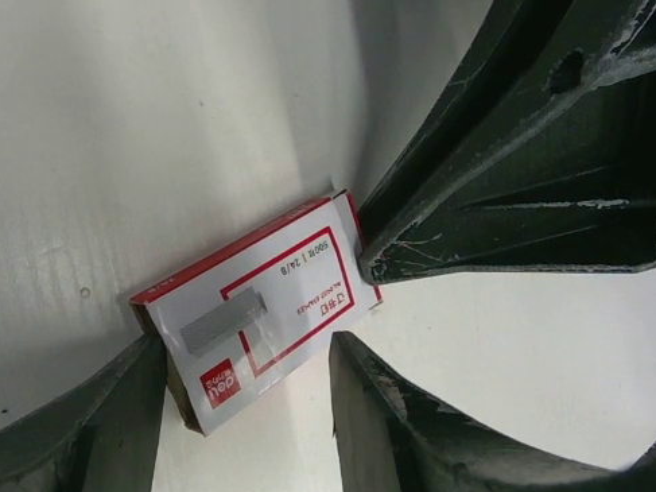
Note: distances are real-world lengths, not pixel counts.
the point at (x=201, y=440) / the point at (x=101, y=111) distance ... 9cm
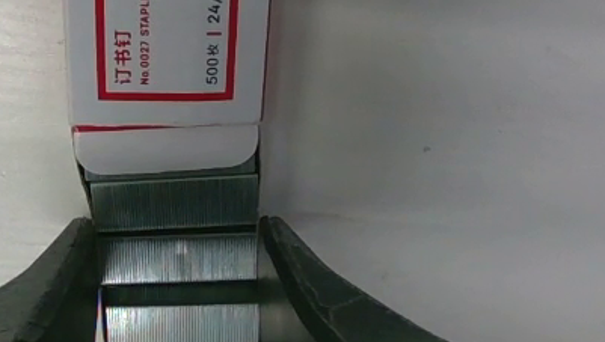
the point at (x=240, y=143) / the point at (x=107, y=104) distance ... 3cm
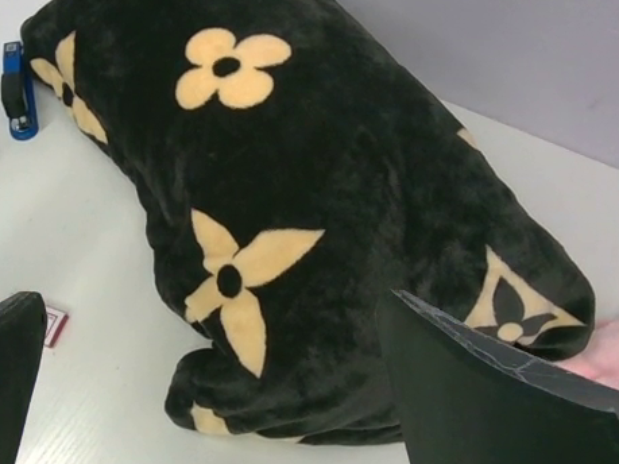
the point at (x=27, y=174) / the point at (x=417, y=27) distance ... 52cm
